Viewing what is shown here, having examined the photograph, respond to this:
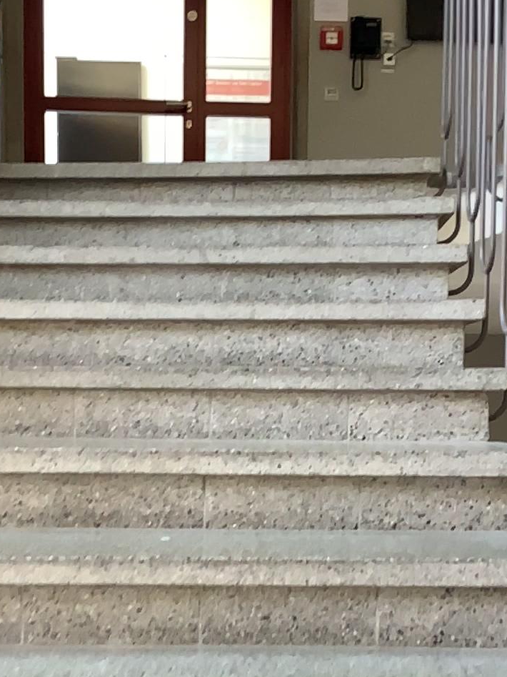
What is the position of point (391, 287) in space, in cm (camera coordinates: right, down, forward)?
(35, -13, 298)

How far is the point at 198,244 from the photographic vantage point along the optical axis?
3200 millimetres

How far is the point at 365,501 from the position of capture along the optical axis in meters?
2.19

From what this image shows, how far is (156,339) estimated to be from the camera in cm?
281

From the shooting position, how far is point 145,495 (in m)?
2.19

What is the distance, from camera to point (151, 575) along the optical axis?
193cm

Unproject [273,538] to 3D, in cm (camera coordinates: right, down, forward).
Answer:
(4, 37, 207)

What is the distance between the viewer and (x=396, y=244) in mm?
3182

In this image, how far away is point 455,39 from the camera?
3.10 metres

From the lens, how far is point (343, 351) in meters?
2.75

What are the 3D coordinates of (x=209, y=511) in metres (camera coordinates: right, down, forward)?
(-0.08, 0.33, 2.16)

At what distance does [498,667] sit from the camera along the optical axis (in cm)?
169
